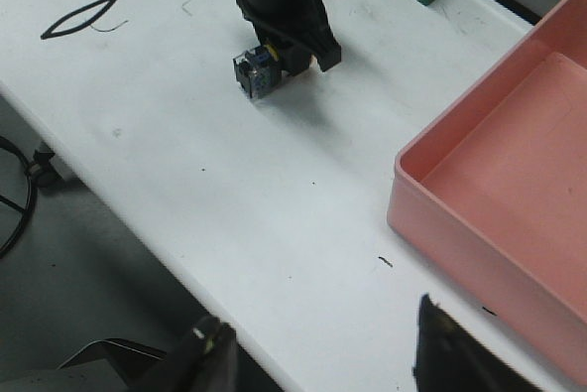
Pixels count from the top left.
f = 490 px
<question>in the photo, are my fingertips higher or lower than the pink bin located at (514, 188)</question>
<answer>Lower.</answer>
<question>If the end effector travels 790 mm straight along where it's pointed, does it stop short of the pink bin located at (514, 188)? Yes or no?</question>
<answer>No.</answer>
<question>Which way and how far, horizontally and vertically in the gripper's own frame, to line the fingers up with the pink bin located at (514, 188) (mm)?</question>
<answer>Right by 186 mm, then down by 70 mm.</answer>
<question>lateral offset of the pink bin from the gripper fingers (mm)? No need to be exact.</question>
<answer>Right by 186 mm.</answer>
